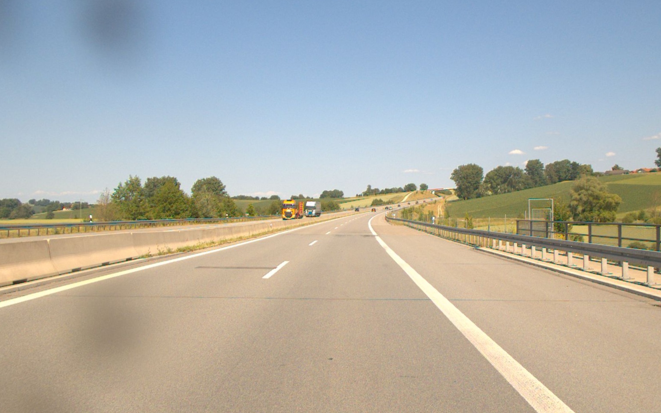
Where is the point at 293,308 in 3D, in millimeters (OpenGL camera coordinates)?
(-596, -1580, -11208)

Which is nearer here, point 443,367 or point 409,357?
point 443,367

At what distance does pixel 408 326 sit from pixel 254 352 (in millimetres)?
2637

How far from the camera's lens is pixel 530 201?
30.1 meters

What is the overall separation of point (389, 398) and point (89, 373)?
297cm

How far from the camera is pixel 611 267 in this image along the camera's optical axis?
18.1 metres

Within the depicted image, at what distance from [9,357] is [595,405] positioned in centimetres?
588

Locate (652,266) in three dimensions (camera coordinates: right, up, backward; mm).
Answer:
(6686, -1194, -14040)

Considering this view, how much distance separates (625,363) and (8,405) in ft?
19.3

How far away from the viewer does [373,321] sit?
32.5 ft

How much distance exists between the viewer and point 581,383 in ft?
20.6

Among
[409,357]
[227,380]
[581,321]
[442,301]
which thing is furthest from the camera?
[442,301]

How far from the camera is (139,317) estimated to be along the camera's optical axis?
406 inches

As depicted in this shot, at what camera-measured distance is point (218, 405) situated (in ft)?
18.4

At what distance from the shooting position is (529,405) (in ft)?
18.3

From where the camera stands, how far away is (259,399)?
5.78 meters

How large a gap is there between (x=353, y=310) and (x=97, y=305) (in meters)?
4.25

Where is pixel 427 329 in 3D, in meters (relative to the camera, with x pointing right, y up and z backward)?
(1.30, -1.58, -9.22)

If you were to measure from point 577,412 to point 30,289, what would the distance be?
11587 millimetres

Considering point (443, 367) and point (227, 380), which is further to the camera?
point (443, 367)

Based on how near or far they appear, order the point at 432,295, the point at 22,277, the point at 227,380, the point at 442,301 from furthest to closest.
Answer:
the point at 22,277 → the point at 432,295 → the point at 442,301 → the point at 227,380

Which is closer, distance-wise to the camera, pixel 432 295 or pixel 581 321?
pixel 581 321

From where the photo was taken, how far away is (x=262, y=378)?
6588mm
